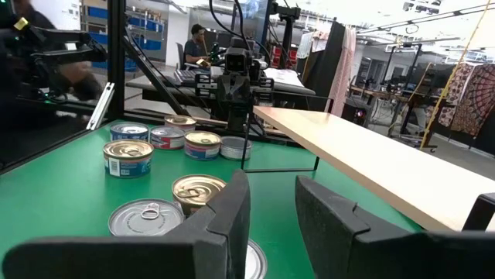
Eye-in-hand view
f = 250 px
[request] In image coordinates where y increases downward, which object has the smaller y value: the silver-lidded can at column 257, row 263 or the gold-lidded can at column 196, row 187?
[reply] The gold-lidded can
[request] Would shoving the tin at column 147, row 217 leftward bring it closer to the middle of the picture?
[reply] No
